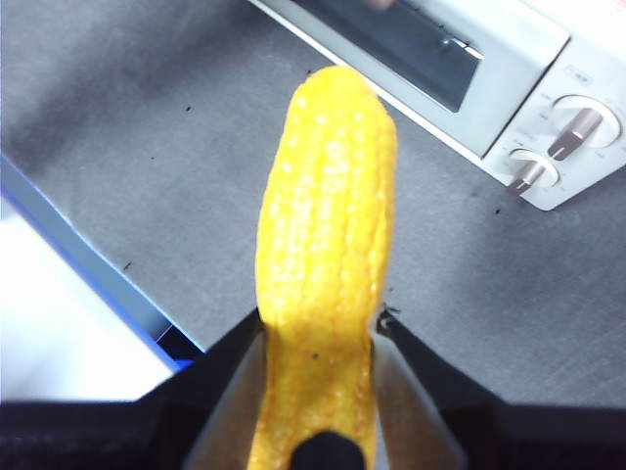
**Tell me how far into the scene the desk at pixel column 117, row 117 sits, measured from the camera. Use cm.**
42.7 cm

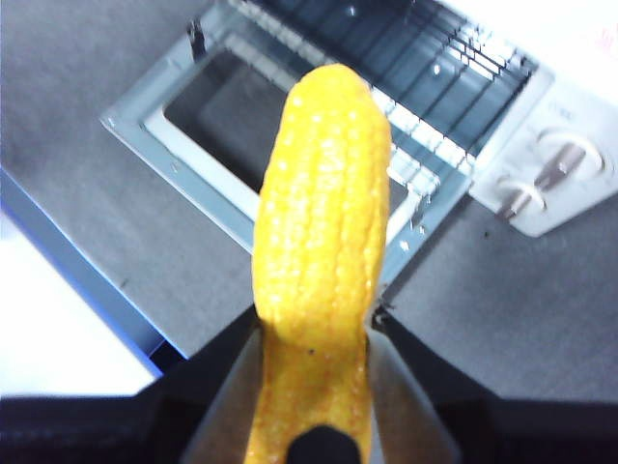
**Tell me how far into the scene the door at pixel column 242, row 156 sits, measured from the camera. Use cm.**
42.3 cm

